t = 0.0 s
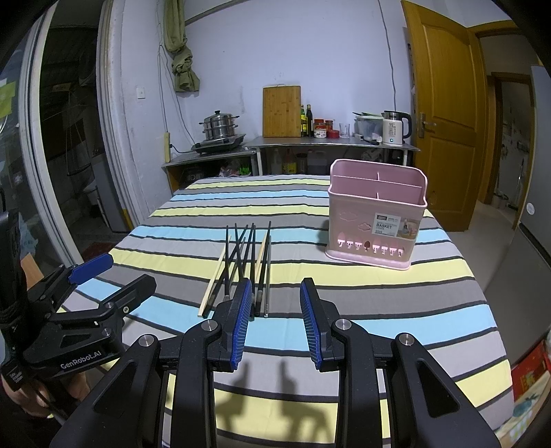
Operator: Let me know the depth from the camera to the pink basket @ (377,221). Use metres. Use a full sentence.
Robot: The camera is separated from the pink basket @ (377,221) by 0.272 meters.
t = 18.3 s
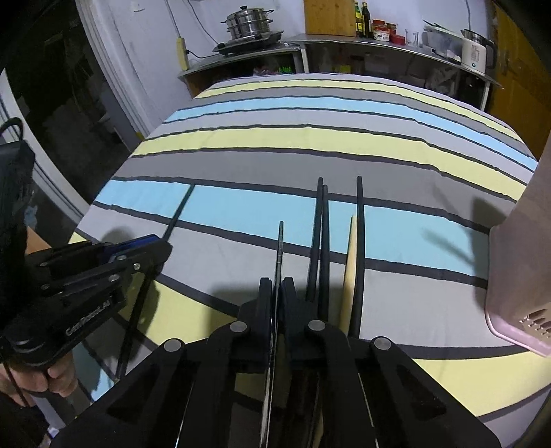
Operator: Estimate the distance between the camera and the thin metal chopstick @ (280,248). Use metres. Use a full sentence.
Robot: Measured from the camera, the thin metal chopstick @ (280,248) is 0.143 meters away.
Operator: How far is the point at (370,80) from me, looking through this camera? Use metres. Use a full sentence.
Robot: The distance between the lens and the point at (370,80) is 0.301 meters.
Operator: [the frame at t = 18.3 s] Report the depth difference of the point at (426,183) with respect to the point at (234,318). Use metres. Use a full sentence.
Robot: Relative to the camera, the point at (426,183) is deeper than the point at (234,318) by 0.023 meters.
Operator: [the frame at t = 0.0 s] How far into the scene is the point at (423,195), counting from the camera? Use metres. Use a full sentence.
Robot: The distance between the lens and the point at (423,195) is 0.249 meters.
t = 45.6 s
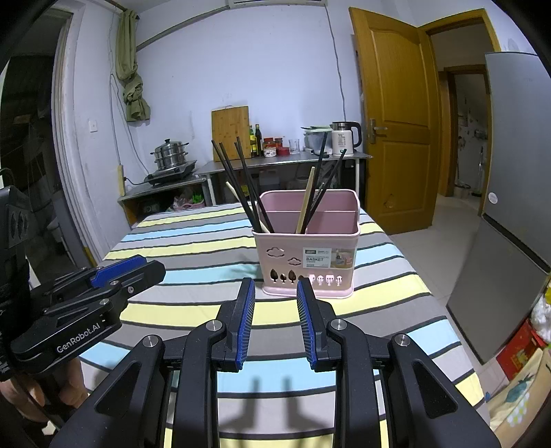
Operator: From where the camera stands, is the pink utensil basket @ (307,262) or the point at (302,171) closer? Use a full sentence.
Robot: When the pink utensil basket @ (307,262) and the point at (302,171) are compared by distance to the camera, the closer is the pink utensil basket @ (307,262).
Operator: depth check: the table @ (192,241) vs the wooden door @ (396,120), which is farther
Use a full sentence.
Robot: Of the two, the table @ (192,241) and the wooden door @ (396,120), the farther is the wooden door.
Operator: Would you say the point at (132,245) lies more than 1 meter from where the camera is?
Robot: No
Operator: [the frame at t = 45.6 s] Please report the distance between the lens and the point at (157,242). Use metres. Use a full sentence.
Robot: Looking through the camera, the point at (157,242) is about 0.533 meters away.
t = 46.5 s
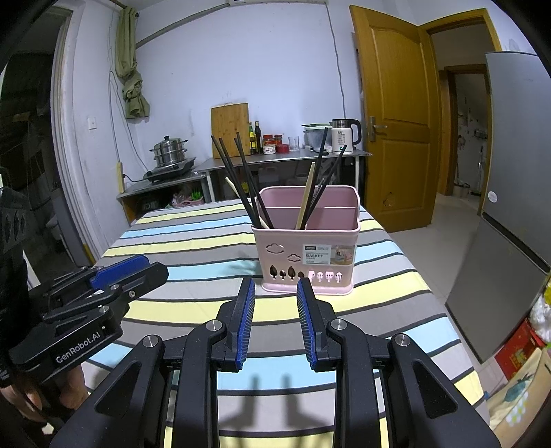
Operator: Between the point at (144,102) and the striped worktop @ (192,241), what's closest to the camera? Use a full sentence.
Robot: Checking the point at (144,102) against the striped worktop @ (192,241), the one with less depth is the striped worktop @ (192,241).
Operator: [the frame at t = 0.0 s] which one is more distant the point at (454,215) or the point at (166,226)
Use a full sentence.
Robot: Depth comparison of the point at (454,215) and the point at (166,226): the farther is the point at (454,215).
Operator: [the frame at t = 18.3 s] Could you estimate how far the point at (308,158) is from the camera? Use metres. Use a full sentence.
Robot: The camera depth at the point at (308,158) is 0.190 meters.
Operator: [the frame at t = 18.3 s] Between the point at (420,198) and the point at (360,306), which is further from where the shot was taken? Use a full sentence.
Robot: Of the point at (360,306) and the point at (420,198), the camera is farther from the point at (420,198).
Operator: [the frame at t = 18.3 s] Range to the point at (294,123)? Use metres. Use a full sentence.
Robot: The camera sees the point at (294,123) at a depth of 0.232 meters.
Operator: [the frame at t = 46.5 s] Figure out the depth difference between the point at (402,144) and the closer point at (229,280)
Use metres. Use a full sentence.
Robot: The depth offset of the point at (402,144) relative to the point at (229,280) is 0.966 meters.
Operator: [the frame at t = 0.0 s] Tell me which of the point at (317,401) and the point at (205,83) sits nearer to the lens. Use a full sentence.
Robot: Of the point at (205,83) and the point at (317,401), the one nearer the lens is the point at (317,401).
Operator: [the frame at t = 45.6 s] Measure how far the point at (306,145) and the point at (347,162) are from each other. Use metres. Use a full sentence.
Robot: Taking depth into account, the point at (306,145) and the point at (347,162) are 0.368 meters apart.
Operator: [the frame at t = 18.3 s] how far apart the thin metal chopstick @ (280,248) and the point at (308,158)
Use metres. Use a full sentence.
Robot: The Euclidean distance from the thin metal chopstick @ (280,248) to the point at (308,158) measures 0.097 meters.
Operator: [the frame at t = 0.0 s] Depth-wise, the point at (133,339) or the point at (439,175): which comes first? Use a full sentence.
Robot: Between the point at (439,175) and the point at (133,339), the nearer to the camera turns out to be the point at (133,339).
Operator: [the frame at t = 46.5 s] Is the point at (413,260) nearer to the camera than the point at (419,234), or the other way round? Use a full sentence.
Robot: In the comparison between the point at (419,234) and the point at (413,260), the closer to the camera is the point at (413,260).
